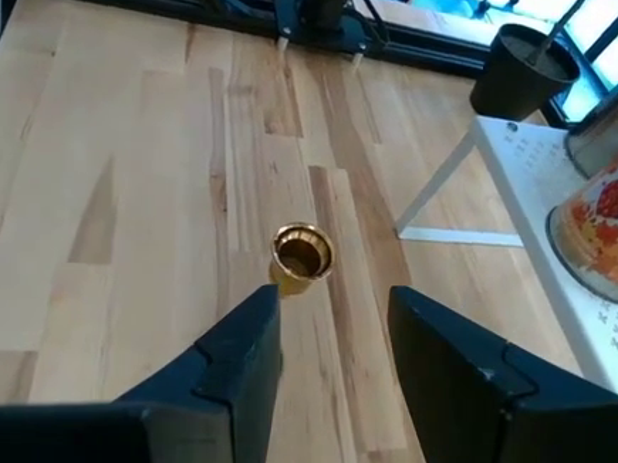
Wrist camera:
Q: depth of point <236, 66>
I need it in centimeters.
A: That's 54.8 cm.
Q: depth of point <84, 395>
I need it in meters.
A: Somewhere near 0.302 m.
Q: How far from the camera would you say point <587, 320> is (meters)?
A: Depth: 0.267 m.
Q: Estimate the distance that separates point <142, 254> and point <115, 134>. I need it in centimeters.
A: It comes to 13.7 cm.
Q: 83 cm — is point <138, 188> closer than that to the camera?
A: yes
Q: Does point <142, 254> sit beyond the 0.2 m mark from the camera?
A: yes
